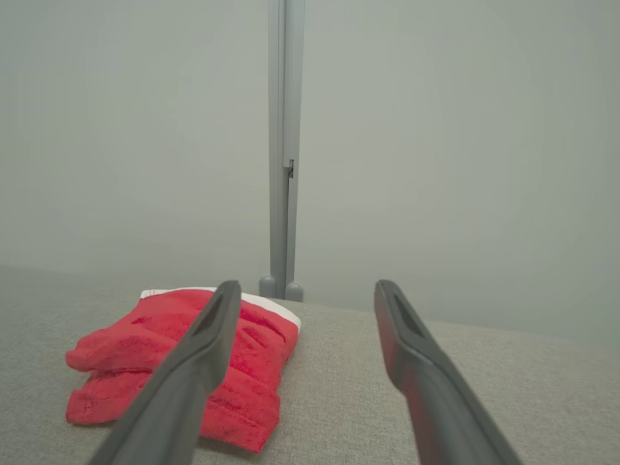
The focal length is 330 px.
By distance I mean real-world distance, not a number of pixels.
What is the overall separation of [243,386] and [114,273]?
2.531ft

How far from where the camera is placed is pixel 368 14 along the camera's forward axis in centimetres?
55.9

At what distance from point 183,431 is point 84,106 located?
844 mm

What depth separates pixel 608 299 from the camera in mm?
605

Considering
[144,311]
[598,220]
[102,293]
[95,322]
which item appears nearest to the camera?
[144,311]

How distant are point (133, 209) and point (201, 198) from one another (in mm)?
178

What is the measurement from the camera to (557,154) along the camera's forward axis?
1.830 ft

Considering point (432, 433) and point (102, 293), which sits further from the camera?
point (102, 293)

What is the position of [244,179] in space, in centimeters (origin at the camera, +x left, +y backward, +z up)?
(13.7, -69.8, 10.9)

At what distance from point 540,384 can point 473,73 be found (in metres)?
0.471

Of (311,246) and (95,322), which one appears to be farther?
(311,246)

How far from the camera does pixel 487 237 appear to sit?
2.038 ft

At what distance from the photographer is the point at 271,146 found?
26.31 inches

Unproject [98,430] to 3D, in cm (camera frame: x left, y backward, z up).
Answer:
(14.8, -21.3, -13.8)

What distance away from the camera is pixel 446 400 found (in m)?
0.064

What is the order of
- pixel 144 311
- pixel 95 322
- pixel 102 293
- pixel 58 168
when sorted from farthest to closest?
1. pixel 58 168
2. pixel 102 293
3. pixel 95 322
4. pixel 144 311

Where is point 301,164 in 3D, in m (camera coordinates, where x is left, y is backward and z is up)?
(0.017, -0.655, 0.130)

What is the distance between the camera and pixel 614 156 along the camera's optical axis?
53.9 centimetres

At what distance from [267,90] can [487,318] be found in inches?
24.51

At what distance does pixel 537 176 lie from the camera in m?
0.574

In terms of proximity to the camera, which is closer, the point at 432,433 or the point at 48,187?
the point at 432,433

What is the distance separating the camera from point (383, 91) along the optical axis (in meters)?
0.587

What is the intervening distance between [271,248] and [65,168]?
1.698 ft
